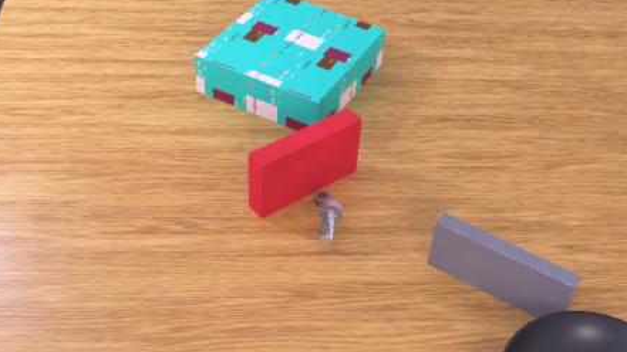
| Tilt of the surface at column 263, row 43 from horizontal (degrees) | 0 |
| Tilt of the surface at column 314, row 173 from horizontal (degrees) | 90 |
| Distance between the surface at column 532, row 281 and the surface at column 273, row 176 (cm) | 25.5 |
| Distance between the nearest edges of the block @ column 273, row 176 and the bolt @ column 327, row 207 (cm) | 2.8 |
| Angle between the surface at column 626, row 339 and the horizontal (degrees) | 52 |
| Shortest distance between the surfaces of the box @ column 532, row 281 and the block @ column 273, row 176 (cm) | 13.3 |
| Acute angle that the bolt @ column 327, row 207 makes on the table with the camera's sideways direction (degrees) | 82 |
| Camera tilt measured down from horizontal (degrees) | 43 |
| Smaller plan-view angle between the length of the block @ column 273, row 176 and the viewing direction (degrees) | 49 |
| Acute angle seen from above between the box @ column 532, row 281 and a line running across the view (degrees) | 33 |
